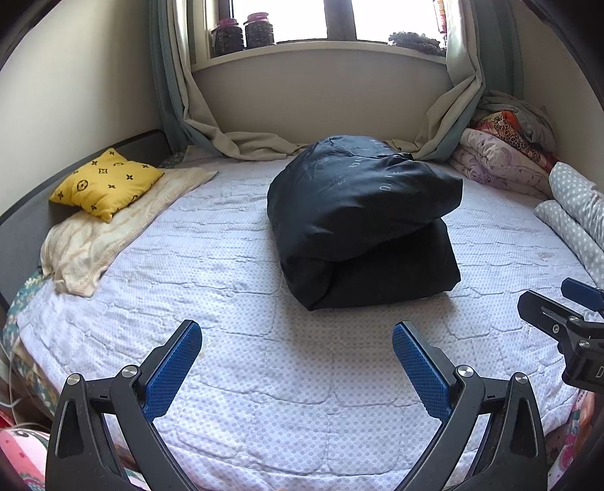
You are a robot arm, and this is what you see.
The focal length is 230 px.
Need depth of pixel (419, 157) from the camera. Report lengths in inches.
Its depth is about 31.7 in.
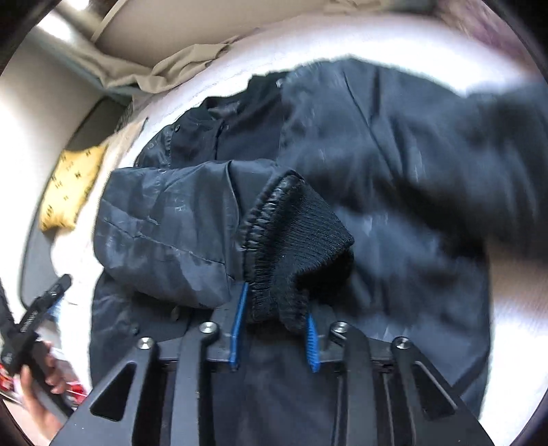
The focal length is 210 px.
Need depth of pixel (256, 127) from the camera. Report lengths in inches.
Its depth is about 8.8 in.
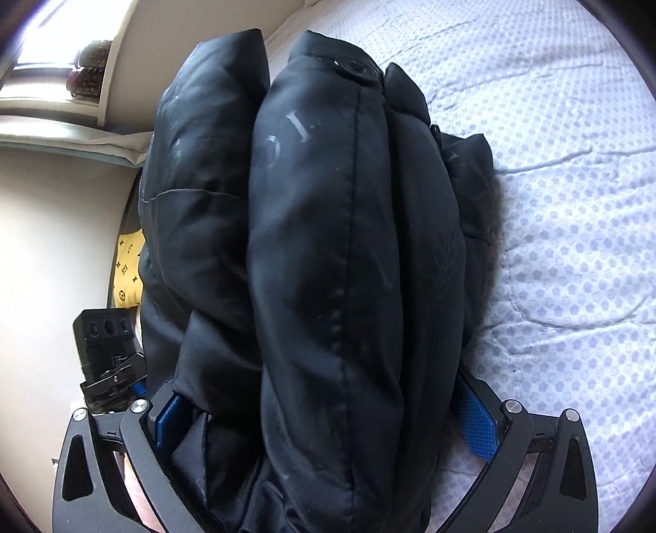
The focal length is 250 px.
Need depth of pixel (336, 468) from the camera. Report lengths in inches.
Its depth is about 2.4 in.
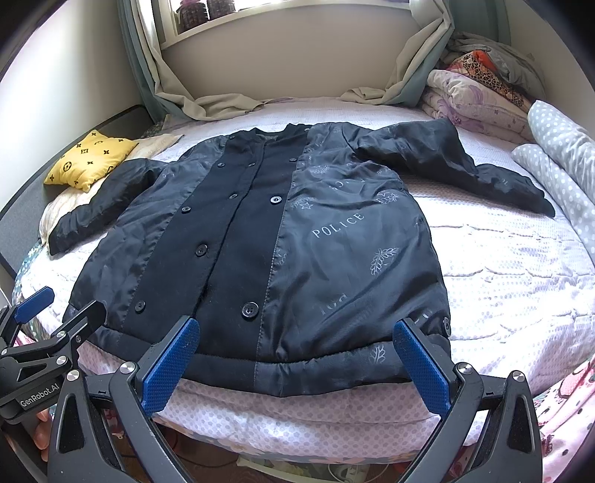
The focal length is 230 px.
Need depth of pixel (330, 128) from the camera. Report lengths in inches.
Its depth is about 18.4 in.
